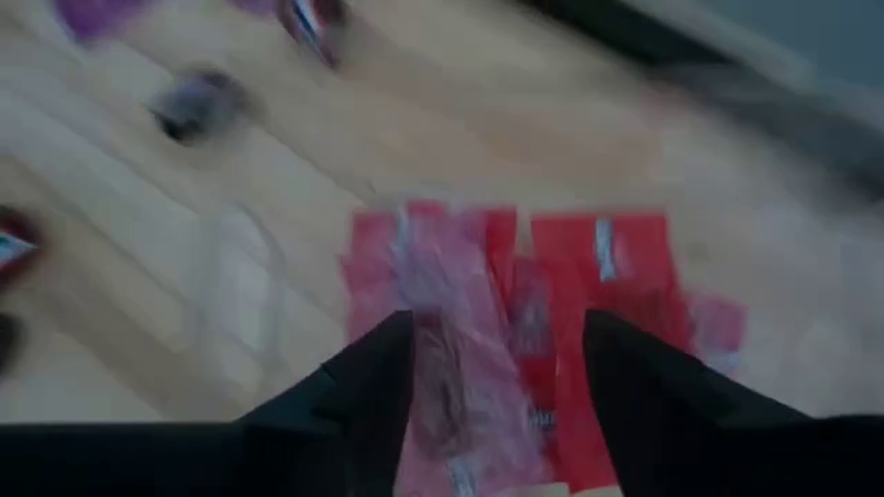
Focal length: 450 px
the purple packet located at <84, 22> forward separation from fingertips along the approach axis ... 0.196 m.
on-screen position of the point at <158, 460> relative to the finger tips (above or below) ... Below.
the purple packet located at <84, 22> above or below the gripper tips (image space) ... Above.
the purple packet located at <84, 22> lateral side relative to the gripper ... Left.
